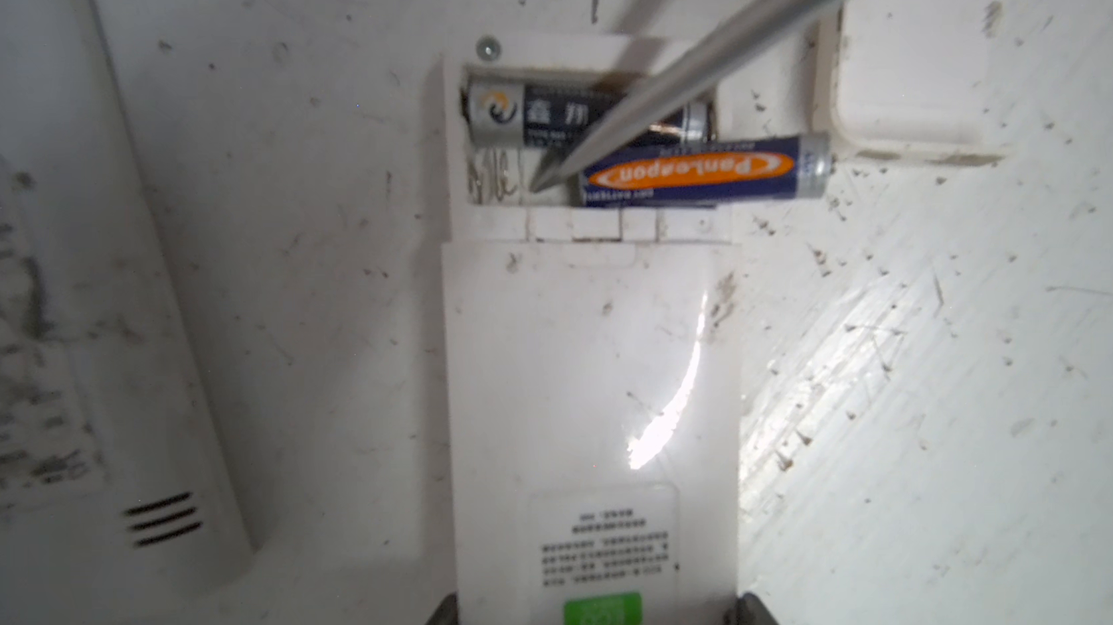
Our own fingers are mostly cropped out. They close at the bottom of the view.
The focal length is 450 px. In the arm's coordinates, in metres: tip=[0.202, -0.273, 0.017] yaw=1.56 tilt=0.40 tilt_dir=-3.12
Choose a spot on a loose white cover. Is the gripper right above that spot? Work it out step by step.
Loose white cover: pixel (908, 76)
Where the gripper would land: (595, 619)
Error right in the picture: about 0.063 m
Error up in the picture: about 0.104 m
Picture right, in the arm's axes = (cos(yaw), sin(yaw)) = (cos(1.56), sin(1.56)) = (0.011, 1.000)
Picture up, in the arm's axes = (-sin(yaw), cos(yaw)) = (-1.000, 0.011)
Move = error right * picture right + error up * picture up = 0.063 * (0.011, 1.000) + 0.104 * (-1.000, 0.011) = (-0.103, 0.064) m
Goal = tip + move = (0.202, -0.273) + (-0.103, 0.064) = (0.099, -0.209) m
Length of the move = sqrt((-0.103)^2 + 0.064^2) = 0.121 m
Lined up (within 0.02 m)? 0.121 >= 0.02, so no
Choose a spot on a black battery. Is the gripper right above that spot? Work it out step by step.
Black battery: pixel (517, 115)
Where the gripper would land: (595, 619)
Error right in the picture: about -0.013 m
Error up in the picture: about 0.092 m
Picture right, in the arm's axes = (cos(yaw), sin(yaw)) = (cos(1.56), sin(1.56)) = (0.011, 1.000)
Picture up, in the arm's axes = (-sin(yaw), cos(yaw)) = (-1.000, 0.011)
Move = error right * picture right + error up * picture up = -0.013 * (0.011, 1.000) + 0.092 * (-1.000, 0.011) = (-0.092, -0.012) m
Goal = tip + move = (0.202, -0.273) + (-0.092, -0.012) = (0.110, -0.285) m
Length of the move = sqrt((-0.092)^2 + (-0.012)^2) = 0.093 m
Lined up (within 0.02 m)? 0.093 >= 0.02, so no
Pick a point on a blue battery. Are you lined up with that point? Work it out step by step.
Blue battery: pixel (695, 172)
Where the gripper would land: (595, 619)
Error right in the picture: about 0.018 m
Error up in the picture: about 0.081 m
Picture right, in the arm's axes = (cos(yaw), sin(yaw)) = (cos(1.56), sin(1.56)) = (0.011, 1.000)
Picture up, in the arm's axes = (-sin(yaw), cos(yaw)) = (-1.000, 0.011)
Move = error right * picture right + error up * picture up = 0.018 * (0.011, 1.000) + 0.081 * (-1.000, 0.011) = (-0.081, 0.019) m
Goal = tip + move = (0.202, -0.273) + (-0.081, 0.019) = (0.121, -0.254) m
Length of the move = sqrt((-0.081)^2 + 0.019^2) = 0.083 m
Lined up (within 0.02 m)? 0.083 >= 0.02, so no
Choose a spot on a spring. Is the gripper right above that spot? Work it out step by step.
Spring: pixel (491, 179)
Where the gripper would land: (595, 619)
Error right in the picture: about -0.019 m
Error up in the picture: about 0.083 m
Picture right, in the arm's axes = (cos(yaw), sin(yaw)) = (cos(1.56), sin(1.56)) = (0.011, 1.000)
Picture up, in the arm's axes = (-sin(yaw), cos(yaw)) = (-1.000, 0.011)
Move = error right * picture right + error up * picture up = -0.019 * (0.011, 1.000) + 0.083 * (-1.000, 0.011) = (-0.083, -0.018) m
Goal = tip + move = (0.202, -0.273) + (-0.083, -0.018) = (0.119, -0.291) m
Length of the move = sqrt((-0.083)^2 + (-0.018)^2) = 0.085 m
Lined up (within 0.02 m)? 0.085 >= 0.02, so no
